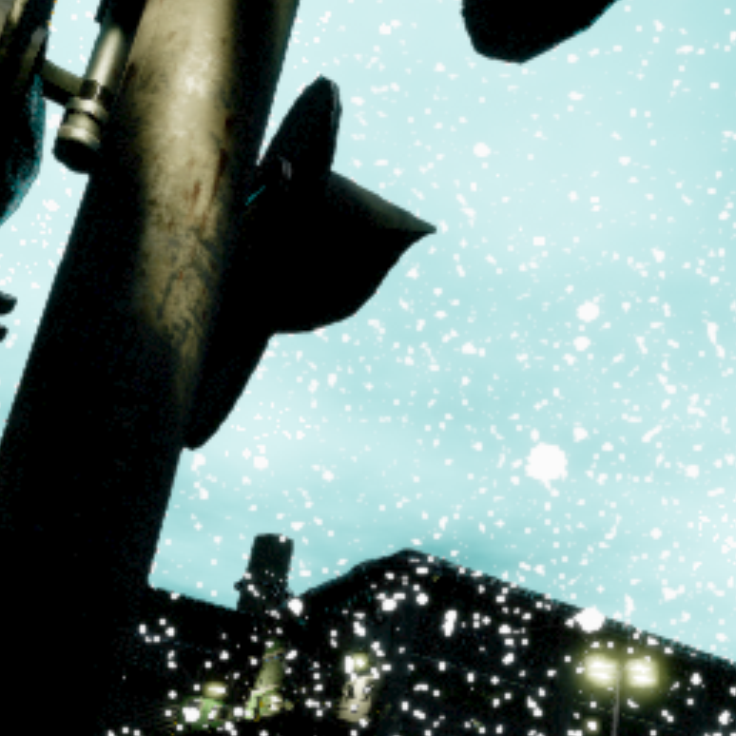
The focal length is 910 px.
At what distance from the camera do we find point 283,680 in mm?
42171

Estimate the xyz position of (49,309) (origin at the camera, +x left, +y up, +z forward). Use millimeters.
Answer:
(337, 45, 1058)

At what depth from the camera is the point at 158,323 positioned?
104cm

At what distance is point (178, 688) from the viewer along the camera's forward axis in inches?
1758

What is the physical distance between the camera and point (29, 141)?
1.74 metres

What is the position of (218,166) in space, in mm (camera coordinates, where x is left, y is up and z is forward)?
(168, 213, 1171)

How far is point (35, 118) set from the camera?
1758mm

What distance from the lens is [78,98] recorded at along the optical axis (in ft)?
6.27

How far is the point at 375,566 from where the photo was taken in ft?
112

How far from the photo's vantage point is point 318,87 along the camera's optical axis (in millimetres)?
1929

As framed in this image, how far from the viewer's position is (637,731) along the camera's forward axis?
37.0 metres
